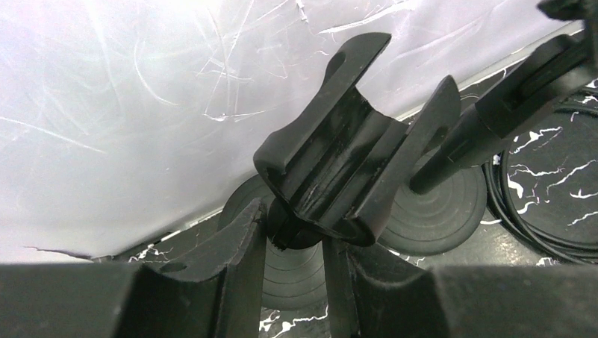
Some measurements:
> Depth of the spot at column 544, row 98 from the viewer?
3.9in
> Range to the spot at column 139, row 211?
9.1in
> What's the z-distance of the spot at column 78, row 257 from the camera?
10.0in
